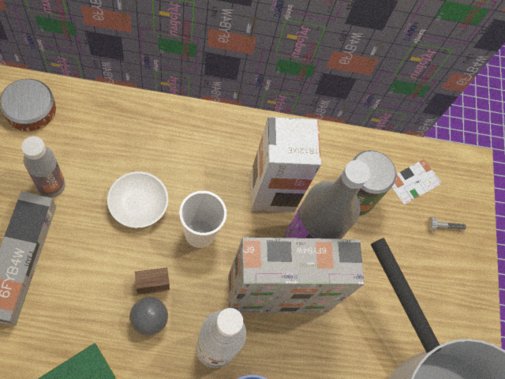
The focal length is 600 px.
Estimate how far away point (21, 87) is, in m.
0.984
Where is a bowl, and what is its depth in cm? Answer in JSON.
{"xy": [137, 199], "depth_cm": 96.9}
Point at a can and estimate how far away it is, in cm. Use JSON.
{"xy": [28, 104], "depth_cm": 97.3}
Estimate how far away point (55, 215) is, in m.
0.946
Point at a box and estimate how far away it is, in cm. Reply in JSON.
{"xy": [285, 163], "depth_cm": 82.0}
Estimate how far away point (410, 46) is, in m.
1.186
